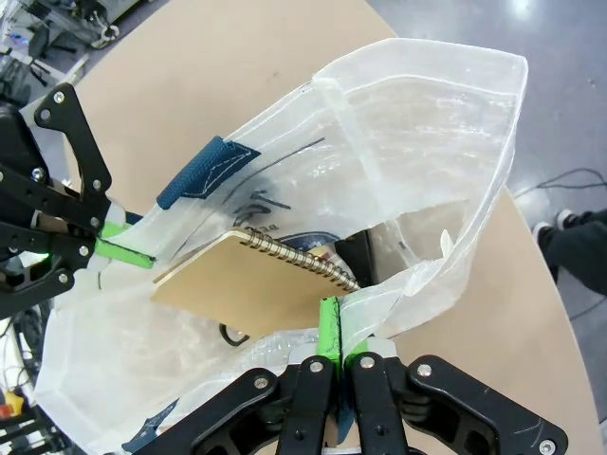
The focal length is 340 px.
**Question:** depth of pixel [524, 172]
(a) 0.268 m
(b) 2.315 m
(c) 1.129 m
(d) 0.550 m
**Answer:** (c) 1.129 m

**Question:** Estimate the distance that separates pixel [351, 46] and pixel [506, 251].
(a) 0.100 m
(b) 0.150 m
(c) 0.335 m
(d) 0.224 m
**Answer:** (c) 0.335 m

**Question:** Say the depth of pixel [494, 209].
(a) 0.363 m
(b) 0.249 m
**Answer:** (a) 0.363 m

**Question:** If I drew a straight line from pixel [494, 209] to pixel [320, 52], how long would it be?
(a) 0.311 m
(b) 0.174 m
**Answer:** (a) 0.311 m

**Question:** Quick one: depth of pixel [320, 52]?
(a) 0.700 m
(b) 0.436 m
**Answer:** (b) 0.436 m

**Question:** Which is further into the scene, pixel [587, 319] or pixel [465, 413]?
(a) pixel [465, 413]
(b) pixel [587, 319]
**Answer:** (b) pixel [587, 319]

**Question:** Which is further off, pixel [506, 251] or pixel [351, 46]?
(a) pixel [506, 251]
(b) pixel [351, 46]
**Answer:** (b) pixel [351, 46]

